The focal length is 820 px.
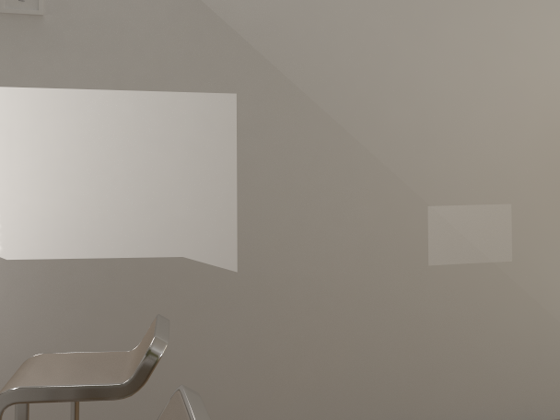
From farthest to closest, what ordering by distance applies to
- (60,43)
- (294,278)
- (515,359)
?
1. (515,359)
2. (294,278)
3. (60,43)

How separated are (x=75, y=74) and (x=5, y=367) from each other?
4.36 ft

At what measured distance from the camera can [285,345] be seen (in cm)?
396

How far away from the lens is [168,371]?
151 inches

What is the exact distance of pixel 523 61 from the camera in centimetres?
416

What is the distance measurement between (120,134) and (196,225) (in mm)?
542

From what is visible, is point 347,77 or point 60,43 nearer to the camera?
point 60,43

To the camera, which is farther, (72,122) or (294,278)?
(294,278)

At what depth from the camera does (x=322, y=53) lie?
3926mm

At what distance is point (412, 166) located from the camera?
160 inches

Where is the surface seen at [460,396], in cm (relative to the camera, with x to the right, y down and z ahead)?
(91, 94, 417)

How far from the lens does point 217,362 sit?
389 cm

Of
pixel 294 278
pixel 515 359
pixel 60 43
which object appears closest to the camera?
pixel 60 43

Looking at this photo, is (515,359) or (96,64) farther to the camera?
(515,359)

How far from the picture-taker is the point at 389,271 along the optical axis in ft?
13.3

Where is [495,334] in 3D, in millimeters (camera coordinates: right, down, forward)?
(1110, 640, 4196)

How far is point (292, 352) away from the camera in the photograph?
3.96 meters

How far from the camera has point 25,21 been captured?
3630 mm

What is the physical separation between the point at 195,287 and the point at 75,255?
0.56 meters

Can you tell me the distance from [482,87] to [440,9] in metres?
0.45

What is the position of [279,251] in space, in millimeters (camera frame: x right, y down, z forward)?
(-1, 199, 3929)

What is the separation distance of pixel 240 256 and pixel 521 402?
1.67m

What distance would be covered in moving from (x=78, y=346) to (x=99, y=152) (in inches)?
34.4
